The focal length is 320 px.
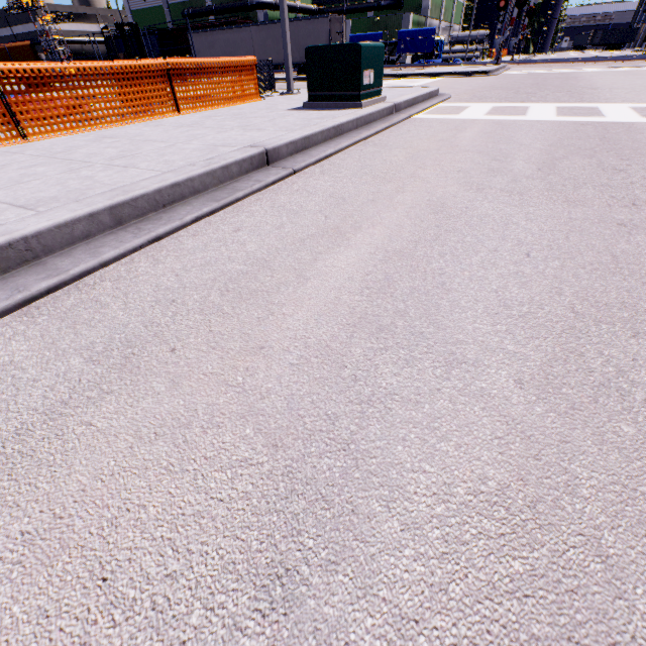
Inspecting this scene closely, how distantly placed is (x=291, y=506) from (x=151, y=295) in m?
1.61

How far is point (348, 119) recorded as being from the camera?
5.78 m

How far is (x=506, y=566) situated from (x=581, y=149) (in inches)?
221

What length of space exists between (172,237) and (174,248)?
0.24 m

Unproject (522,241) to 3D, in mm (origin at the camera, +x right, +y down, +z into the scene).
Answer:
(1481, -604, 2400)

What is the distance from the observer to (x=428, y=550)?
0.93 m

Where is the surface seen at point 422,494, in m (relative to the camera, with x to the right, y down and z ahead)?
(0.32, 0.56, 1.05)

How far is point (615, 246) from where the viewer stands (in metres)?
2.28

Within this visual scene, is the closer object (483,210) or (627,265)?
(627,265)

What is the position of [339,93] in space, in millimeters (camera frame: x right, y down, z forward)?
(369, -5085, 7152)

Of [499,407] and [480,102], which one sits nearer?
[499,407]

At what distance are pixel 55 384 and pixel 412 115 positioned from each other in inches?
338

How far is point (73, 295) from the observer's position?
209 centimetres

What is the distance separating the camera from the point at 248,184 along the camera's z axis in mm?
3627

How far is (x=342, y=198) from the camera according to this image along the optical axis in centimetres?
333

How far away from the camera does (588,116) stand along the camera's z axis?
6.54 m

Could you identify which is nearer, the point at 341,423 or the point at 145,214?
the point at 341,423

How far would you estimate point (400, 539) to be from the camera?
954 millimetres

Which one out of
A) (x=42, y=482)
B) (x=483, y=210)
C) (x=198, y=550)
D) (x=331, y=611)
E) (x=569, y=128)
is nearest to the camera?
(x=331, y=611)

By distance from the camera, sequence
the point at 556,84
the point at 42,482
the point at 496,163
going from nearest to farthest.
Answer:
the point at 42,482
the point at 496,163
the point at 556,84

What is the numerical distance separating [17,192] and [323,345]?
11.6 ft

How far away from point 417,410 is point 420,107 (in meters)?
9.42

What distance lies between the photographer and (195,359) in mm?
1580
